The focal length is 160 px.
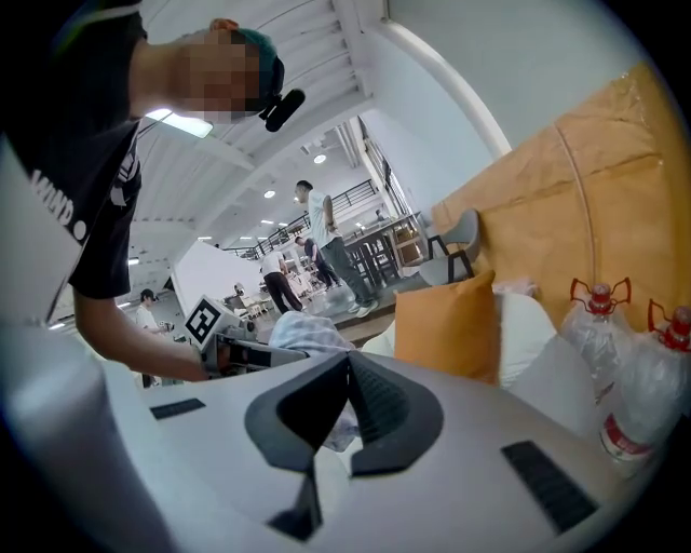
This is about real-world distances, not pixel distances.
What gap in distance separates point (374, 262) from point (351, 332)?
1256 millimetres

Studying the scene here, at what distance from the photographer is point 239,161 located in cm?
173.8

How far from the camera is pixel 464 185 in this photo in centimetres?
92.5

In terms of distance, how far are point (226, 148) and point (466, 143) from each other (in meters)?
2.567

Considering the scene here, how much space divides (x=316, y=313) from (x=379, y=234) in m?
1.572

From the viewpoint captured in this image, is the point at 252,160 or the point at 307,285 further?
the point at 307,285

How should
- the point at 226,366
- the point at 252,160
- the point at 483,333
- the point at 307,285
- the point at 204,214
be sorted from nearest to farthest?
the point at 226,366, the point at 483,333, the point at 252,160, the point at 204,214, the point at 307,285

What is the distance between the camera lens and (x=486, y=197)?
75.1cm

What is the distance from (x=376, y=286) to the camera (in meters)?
2.424

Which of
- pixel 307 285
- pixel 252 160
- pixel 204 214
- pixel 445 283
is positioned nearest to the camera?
pixel 445 283

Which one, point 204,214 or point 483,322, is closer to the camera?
point 483,322

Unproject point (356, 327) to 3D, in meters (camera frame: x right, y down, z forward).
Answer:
(0.120, 0.594, 1.779)

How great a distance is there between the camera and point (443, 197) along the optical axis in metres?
1.392

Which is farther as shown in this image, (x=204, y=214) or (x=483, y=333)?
(x=204, y=214)

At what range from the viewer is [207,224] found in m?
2.507

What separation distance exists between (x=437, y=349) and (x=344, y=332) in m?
1.482

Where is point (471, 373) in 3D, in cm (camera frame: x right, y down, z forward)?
(33.5, 26.3, 33.2)

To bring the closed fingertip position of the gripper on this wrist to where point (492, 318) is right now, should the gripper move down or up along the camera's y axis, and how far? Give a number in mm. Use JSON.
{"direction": "down", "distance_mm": 71}

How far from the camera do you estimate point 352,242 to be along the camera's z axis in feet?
8.002

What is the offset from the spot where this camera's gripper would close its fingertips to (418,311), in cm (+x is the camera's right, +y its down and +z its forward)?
(24.9, 6.9, 40.4)

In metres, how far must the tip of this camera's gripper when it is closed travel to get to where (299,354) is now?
0.111

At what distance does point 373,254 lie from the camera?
8.466ft

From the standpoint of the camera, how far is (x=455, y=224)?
1273 millimetres

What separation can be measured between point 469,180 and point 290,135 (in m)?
2.247

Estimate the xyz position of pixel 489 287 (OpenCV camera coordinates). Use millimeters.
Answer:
(422, 37, 387)

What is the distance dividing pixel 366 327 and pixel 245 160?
9.183 ft

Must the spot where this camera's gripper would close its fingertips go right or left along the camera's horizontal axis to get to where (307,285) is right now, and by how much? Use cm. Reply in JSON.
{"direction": "left", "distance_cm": 92.6}
